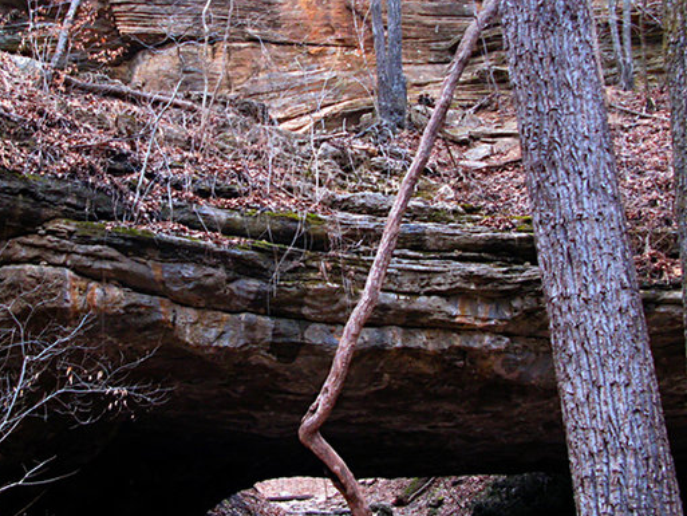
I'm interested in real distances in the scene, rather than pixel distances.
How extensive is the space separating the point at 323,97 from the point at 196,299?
5836mm

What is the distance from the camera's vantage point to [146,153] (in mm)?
8010

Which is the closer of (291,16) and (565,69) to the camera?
(565,69)

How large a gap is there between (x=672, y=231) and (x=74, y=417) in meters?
6.71

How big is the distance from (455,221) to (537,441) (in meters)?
3.83

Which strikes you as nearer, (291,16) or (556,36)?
(556,36)

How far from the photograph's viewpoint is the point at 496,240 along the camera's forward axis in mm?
8358

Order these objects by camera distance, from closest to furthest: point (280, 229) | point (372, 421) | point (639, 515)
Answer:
point (639, 515) < point (280, 229) < point (372, 421)

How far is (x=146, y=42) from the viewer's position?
12914 millimetres

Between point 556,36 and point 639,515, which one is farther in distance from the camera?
point 556,36

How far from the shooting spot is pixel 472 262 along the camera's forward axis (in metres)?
8.26

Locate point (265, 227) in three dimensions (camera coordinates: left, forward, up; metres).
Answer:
(0.82, 8.05, 0.32)

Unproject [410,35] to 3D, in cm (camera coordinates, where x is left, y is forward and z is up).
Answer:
(-119, 1419, 402)

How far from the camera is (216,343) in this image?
7774 millimetres

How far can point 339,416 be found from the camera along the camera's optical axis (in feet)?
30.9

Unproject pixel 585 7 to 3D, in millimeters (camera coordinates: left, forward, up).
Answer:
(-1500, 4955, 1555)

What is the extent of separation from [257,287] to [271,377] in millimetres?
1194

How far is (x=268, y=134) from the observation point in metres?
9.53

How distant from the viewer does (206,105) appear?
9.82 metres

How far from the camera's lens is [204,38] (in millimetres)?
12977

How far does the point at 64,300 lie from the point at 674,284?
6053 millimetres

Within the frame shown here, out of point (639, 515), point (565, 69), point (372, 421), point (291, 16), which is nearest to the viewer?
point (639, 515)

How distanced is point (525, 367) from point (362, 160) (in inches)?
134
